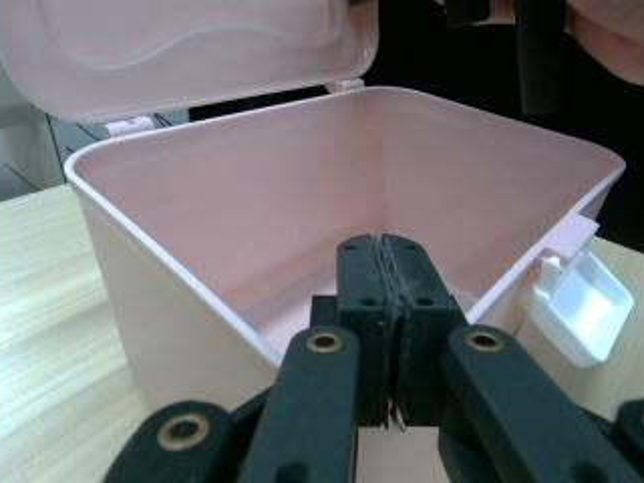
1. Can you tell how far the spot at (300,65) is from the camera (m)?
~0.277 meters
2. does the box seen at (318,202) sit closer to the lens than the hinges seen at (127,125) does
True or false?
false
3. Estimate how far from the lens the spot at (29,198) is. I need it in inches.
~15.4 inches
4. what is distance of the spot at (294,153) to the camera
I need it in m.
~0.262 meters
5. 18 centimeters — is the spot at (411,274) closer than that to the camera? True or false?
true
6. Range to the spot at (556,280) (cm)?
~13.5 centimeters
